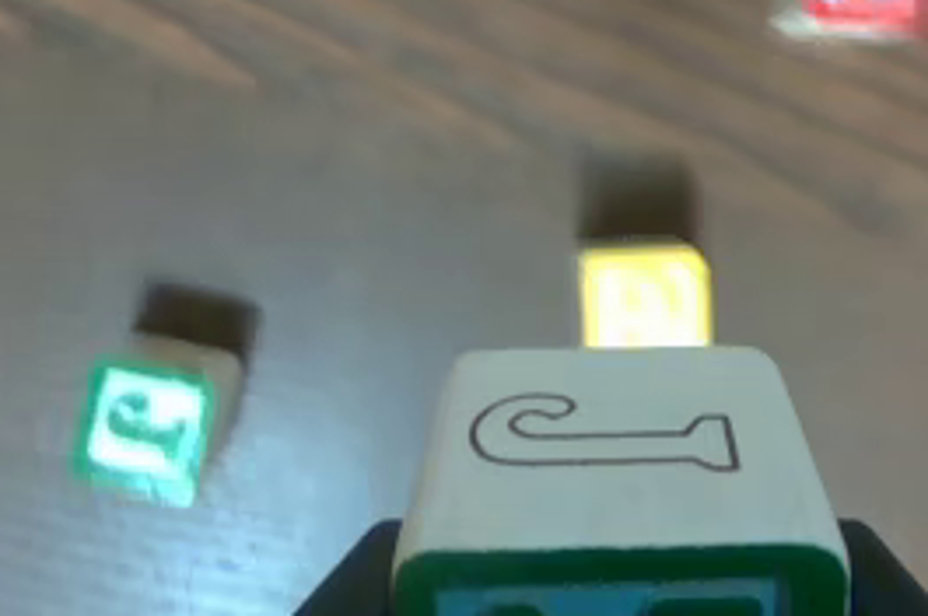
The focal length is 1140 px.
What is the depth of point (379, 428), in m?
0.307
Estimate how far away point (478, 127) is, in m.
0.307
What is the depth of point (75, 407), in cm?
29.8
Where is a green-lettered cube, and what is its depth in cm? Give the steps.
Pixel: (618, 586)
Edge pixels: (393, 581), (845, 581)
Apparent span = 845 - 393 = 452 px
Real span ≈ 2.9 cm
Distance from the camera = focal length × real span / apparent span = 1140 × 2.9 / 452 = 7.3 cm
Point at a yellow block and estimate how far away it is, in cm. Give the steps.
Pixel: (642, 278)
Edge pixels: (583, 295), (709, 295)
Apparent span = 709 - 583 = 126 px
Real span ≈ 3.2 cm
Distance from the camera = focal length × real span / apparent span = 1140 × 3.2 / 126 = 29.0 cm
